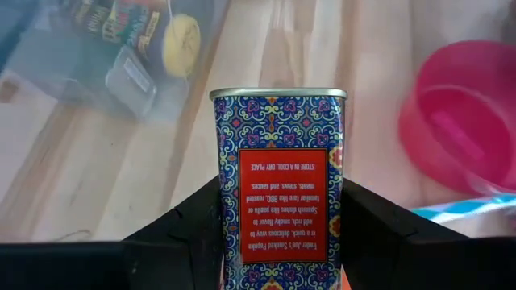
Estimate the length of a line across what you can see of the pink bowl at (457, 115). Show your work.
Real size ≈ 10.9 cm
Edges: (457, 43), (457, 189)
Size in the image = 189 − 43 = 146 px
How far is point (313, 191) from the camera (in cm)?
8.0
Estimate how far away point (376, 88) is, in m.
0.234
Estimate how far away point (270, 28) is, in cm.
26.0
